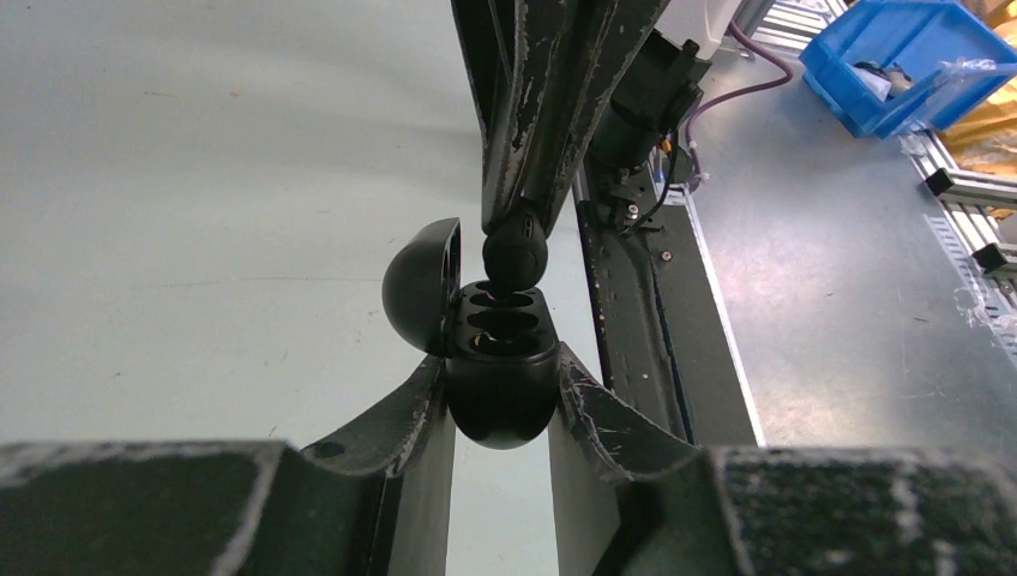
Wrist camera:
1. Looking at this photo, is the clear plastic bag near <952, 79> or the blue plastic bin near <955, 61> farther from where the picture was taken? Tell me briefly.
The blue plastic bin, it's more distant.
